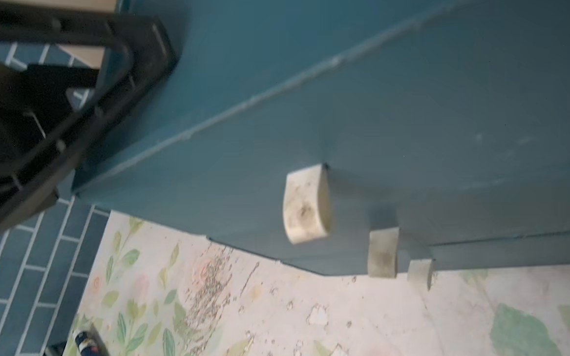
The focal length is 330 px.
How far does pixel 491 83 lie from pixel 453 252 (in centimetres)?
15.0

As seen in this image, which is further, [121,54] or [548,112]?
[121,54]

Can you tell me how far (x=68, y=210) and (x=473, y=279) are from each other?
2.243ft

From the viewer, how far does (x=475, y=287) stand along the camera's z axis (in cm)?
23.6

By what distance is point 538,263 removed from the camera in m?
0.21

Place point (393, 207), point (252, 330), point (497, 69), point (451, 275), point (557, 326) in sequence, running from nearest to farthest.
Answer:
point (497, 69), point (393, 207), point (557, 326), point (451, 275), point (252, 330)

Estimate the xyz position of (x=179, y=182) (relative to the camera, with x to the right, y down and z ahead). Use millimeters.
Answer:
(-38, 2, 115)

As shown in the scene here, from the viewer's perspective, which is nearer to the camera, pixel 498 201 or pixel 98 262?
pixel 498 201

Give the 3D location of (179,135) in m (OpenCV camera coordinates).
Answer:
(-0.029, -0.011, 0.089)

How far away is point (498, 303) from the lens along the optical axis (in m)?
0.23

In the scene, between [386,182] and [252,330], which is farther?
[252,330]

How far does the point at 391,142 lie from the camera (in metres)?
0.09

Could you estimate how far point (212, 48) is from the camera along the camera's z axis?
101mm

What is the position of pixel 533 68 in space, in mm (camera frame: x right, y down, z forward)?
(45, -18, 67)

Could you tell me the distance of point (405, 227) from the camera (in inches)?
6.20

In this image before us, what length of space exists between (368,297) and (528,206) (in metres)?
0.17

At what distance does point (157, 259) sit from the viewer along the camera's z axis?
46.8 centimetres

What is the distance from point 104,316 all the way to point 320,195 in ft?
1.80

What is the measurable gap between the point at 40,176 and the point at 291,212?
0.263 feet

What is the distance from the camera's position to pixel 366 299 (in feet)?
0.90

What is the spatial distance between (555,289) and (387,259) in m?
0.14

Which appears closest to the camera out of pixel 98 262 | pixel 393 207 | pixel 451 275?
pixel 393 207

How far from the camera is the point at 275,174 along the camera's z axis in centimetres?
10.7
